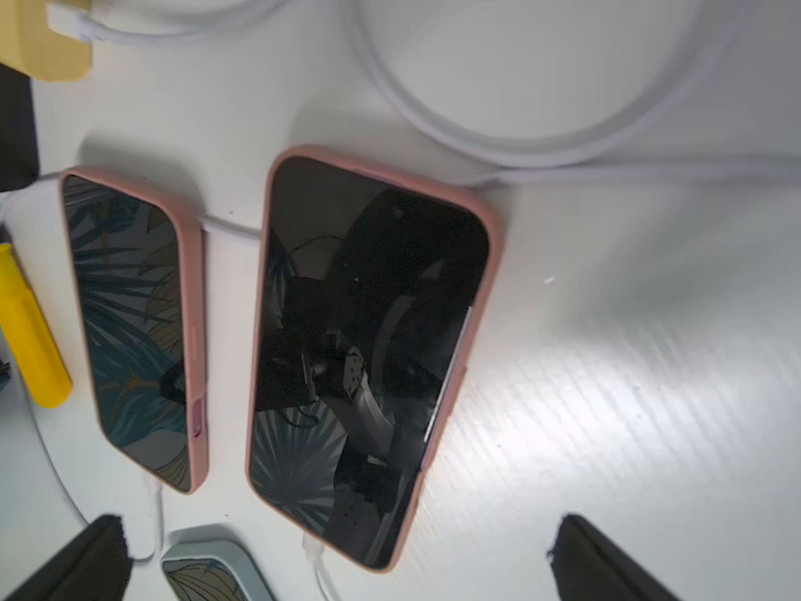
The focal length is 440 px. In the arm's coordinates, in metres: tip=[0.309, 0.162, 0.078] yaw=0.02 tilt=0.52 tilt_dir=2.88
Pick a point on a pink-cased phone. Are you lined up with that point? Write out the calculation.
Pink-cased phone: at (178, 210)
Where the gripper would land: (428, 399)
Error right in the picture ≈ -0.102 m
Error up in the picture ≈ 0.049 m
Picture right, in the arm's axes = (cos(yaw), sin(yaw)) = (cos(0.02), sin(0.02)) = (1.000, 0.020)
Picture up, in the arm's axes = (-sin(yaw), cos(yaw)) = (-0.020, 1.000)
Move = error right * picture right + error up * picture up = -0.102 * (1.000, 0.020) + 0.049 * (-0.020, 1.000) = (-0.103, 0.047) m
New position = tip + move = (0.309, 0.162) + (-0.103, 0.047) = (0.206, 0.209) m
Length of the move = sqrt((-0.103)^2 + 0.047^2) = 0.113 m
Lined up (within 0.02 m)? 0.113 >= 0.02, so no
